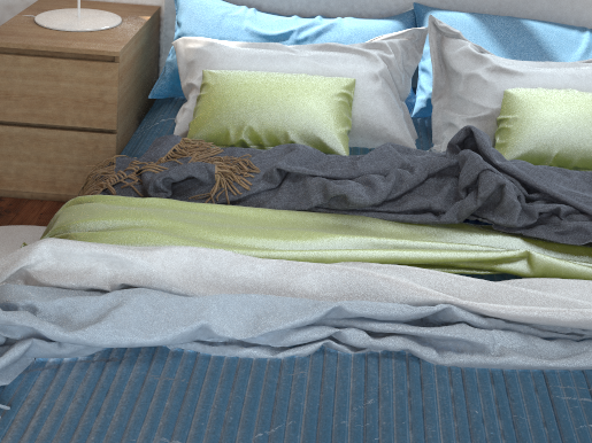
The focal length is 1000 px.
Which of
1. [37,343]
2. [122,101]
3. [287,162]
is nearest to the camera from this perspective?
[37,343]

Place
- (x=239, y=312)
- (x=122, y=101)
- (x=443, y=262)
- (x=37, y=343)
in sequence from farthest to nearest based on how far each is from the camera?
(x=122, y=101), (x=443, y=262), (x=239, y=312), (x=37, y=343)

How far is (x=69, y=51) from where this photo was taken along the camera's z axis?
3060 mm

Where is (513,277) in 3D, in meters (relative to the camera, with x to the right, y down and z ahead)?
(0.50, 0.13, 2.35)

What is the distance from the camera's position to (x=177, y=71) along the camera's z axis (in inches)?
130

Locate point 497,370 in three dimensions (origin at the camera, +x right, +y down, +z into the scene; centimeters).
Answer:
(39, 28, 202)

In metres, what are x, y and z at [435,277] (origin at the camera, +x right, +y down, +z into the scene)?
(0.30, 0.12, 2.21)

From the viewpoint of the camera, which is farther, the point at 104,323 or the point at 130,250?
the point at 130,250

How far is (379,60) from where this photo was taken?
3.10 meters

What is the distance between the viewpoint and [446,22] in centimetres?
337

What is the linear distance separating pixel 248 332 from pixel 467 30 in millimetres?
1710

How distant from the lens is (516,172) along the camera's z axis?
2.46m

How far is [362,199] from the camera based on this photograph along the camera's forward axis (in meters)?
2.42

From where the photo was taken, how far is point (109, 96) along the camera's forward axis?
3.11 meters

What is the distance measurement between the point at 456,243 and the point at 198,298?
2.06ft

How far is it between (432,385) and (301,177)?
729 millimetres

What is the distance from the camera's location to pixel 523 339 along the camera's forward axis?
2.07 meters

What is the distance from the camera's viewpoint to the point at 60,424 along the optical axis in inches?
71.7

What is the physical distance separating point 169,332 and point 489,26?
1.86 m

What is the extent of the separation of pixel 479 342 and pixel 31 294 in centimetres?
86

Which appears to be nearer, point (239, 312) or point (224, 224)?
point (239, 312)

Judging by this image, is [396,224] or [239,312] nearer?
[239,312]

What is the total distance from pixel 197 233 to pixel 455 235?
0.59 m
